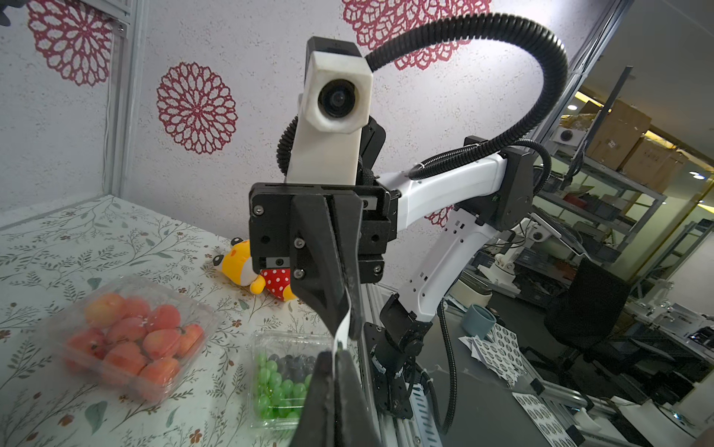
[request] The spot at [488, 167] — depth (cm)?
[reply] The depth of the spot at [488, 167] is 33 cm.
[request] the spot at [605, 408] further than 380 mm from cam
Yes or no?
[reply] Yes.
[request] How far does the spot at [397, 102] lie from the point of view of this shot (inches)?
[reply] The spot at [397, 102] has a depth from the camera of 25 in.
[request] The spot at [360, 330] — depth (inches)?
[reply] The spot at [360, 330] sits 5 in from the camera.
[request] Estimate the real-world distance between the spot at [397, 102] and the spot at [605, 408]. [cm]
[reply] The estimated distance from the spot at [605, 408] to the spot at [397, 102] is 94 cm.
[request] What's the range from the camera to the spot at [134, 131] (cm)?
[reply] From the viewpoint of this photo, the spot at [134, 131] is 65 cm away.
